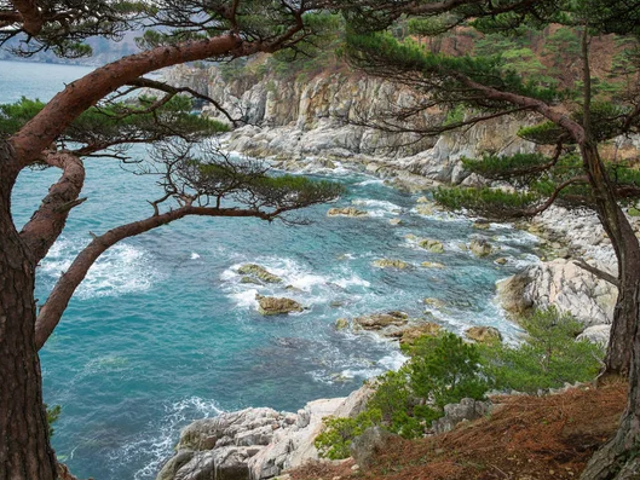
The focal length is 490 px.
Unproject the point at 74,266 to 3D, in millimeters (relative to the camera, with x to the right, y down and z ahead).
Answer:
(-1729, 187, 3421)

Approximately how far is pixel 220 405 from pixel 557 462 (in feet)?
31.9

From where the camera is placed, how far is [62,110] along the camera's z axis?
2648 millimetres

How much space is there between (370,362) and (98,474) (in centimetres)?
674

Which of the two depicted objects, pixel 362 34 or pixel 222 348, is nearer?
pixel 362 34

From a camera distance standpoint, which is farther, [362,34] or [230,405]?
[230,405]

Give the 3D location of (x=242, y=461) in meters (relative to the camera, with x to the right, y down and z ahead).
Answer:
(-1.23, 3.52, 7.75)

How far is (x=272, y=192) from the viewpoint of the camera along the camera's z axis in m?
6.55

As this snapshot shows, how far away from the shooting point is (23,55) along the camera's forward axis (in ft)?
17.3

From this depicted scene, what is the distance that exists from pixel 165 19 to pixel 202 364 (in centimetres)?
1012

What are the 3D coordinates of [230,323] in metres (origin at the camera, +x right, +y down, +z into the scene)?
(-2.74, 2.55, 14.89)

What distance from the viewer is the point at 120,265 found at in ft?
60.0

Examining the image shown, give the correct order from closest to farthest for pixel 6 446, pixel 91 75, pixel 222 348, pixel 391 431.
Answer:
pixel 6 446
pixel 91 75
pixel 391 431
pixel 222 348

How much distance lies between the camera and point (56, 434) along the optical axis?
10.5 meters

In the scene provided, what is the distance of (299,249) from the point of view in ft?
66.4

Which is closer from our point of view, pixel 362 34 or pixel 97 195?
pixel 362 34

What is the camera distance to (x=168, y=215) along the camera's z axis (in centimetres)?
452

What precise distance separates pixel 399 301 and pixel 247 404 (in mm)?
6403

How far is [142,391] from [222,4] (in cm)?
1014

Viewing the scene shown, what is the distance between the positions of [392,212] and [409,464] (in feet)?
71.6

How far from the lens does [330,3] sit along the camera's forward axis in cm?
448

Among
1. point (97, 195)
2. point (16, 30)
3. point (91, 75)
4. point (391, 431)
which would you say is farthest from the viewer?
point (97, 195)

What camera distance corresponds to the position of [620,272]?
442 centimetres
